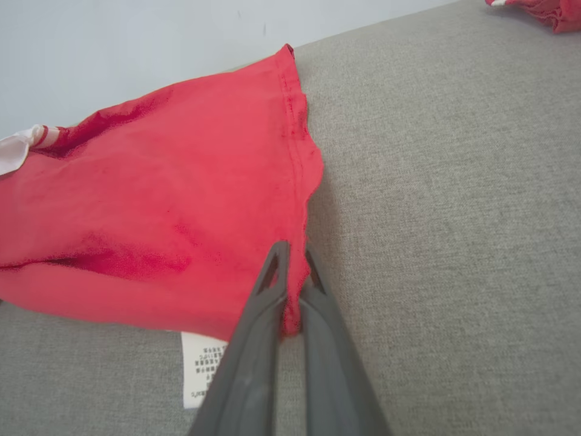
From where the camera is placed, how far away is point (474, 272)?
122 millimetres

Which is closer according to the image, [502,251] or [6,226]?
[502,251]

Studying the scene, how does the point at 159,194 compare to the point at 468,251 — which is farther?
the point at 159,194

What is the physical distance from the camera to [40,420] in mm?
147

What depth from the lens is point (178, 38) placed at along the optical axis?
0.565m

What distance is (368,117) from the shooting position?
211 millimetres

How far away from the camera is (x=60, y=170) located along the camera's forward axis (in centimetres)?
25.1

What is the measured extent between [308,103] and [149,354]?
0.211m

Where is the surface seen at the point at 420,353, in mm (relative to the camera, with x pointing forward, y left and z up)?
(111, -52, -53)

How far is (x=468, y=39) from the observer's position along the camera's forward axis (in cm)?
24.8

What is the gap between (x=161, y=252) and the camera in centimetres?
17.3

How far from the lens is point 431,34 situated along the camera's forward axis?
10.87 inches

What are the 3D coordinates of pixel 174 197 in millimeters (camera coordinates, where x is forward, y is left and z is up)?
(196, 75, 13)

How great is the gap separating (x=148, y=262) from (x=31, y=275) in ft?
0.278

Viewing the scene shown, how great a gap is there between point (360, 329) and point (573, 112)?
6.86 inches

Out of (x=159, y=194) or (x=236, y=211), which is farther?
(x=159, y=194)

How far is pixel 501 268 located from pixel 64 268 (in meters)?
0.242
